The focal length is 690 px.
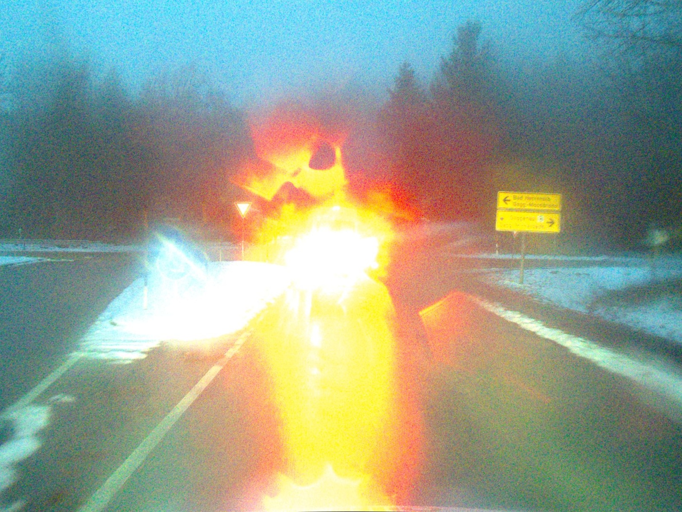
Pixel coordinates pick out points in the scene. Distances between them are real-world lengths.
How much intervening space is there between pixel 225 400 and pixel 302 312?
8.96 metres

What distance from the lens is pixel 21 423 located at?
5.81 m

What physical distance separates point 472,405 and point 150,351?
15.3 feet

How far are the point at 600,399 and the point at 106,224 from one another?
8005 millimetres

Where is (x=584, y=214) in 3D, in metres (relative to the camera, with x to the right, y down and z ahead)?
(8.52, -1.37, 23.95)

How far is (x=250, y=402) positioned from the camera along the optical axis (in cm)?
671

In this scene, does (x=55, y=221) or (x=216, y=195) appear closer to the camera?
(x=216, y=195)

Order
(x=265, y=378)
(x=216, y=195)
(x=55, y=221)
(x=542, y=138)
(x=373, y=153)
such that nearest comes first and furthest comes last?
(x=265, y=378), (x=542, y=138), (x=216, y=195), (x=55, y=221), (x=373, y=153)

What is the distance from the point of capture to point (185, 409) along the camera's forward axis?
642 centimetres

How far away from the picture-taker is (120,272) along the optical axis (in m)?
11.6

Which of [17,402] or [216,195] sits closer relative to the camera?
[17,402]

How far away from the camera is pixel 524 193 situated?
24.4 m

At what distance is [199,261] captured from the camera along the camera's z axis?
11.8m

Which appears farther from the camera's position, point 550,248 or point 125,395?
point 550,248

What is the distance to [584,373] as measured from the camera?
28.3 ft

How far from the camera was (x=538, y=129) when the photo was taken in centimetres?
2409

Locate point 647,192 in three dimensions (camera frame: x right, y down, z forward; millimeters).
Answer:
(8472, -1683, 18881)

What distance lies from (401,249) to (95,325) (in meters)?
45.6

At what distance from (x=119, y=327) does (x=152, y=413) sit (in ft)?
17.9

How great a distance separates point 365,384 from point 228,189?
26204 millimetres

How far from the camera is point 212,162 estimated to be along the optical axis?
3265 cm

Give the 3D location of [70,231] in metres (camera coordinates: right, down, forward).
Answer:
(-19.66, -1.68, 50.42)

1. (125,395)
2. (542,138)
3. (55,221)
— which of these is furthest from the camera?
(55,221)
